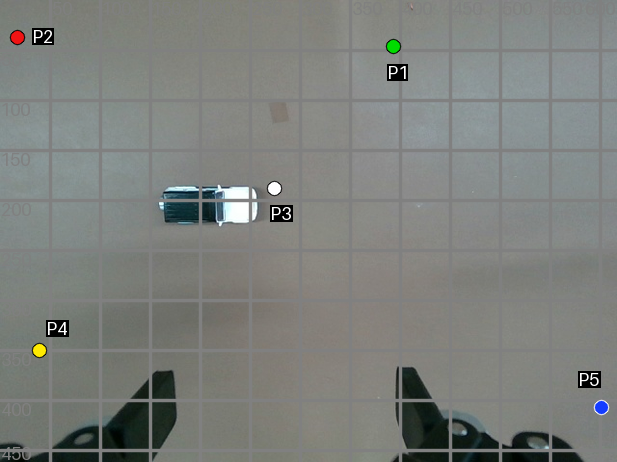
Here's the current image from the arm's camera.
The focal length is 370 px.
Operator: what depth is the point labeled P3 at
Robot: The camera depth at the point labeled P3 is 54.9 cm.
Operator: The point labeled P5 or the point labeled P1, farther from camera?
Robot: Comparing the point labeled P1 and the point labeled P5, the more distant object is the point labeled P5.
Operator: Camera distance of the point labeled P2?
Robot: The point labeled P2 is at a depth of 50.8 cm.
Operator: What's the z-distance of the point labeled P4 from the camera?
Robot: Looking through the camera, the point labeled P4 is about 58.1 cm away.
